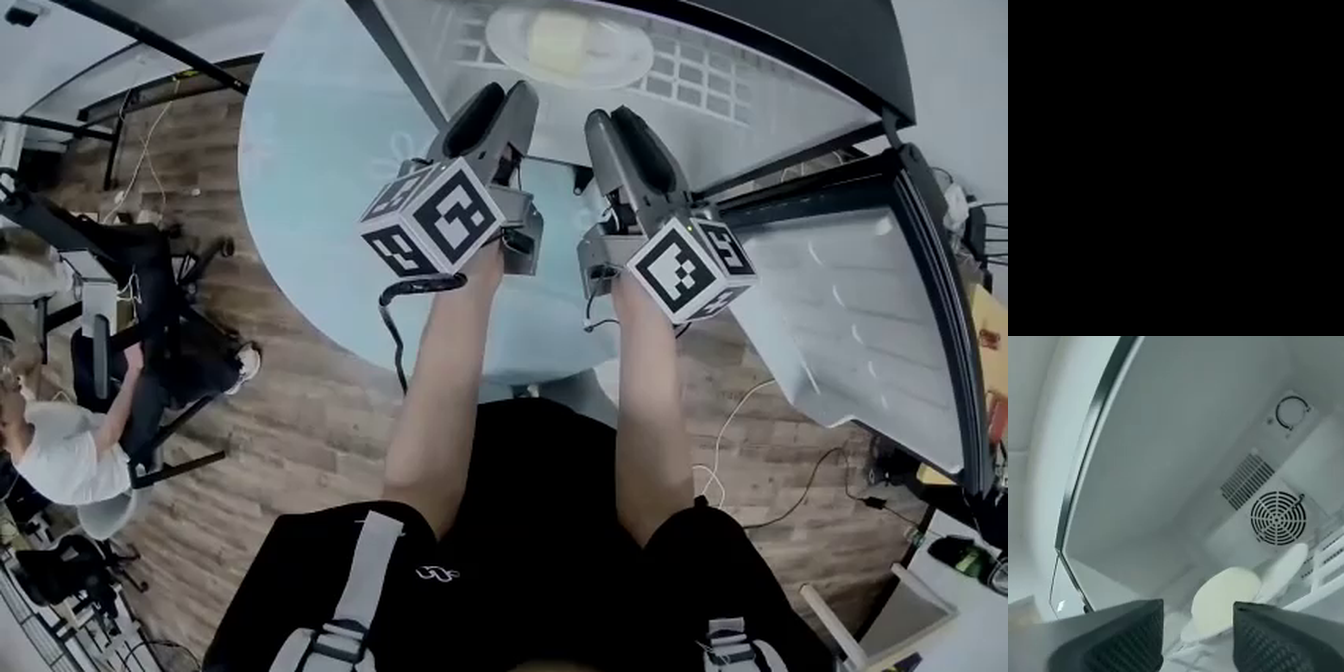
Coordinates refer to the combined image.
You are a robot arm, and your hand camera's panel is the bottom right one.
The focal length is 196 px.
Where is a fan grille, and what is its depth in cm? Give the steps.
Position in the image: (1275, 518)
Opposite edges: (1250, 518), (1306, 518)
Apparent size = 1306 - 1250 = 56 px
Actual size ~ 8.1 cm
Depth = focal length * actual size / apparent size = 196 * 8.1 / 56 = 28.3 cm
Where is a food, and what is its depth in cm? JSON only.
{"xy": [1225, 596], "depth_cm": 17.5}
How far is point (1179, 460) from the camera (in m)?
0.247
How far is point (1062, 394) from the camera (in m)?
1.147
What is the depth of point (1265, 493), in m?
0.283
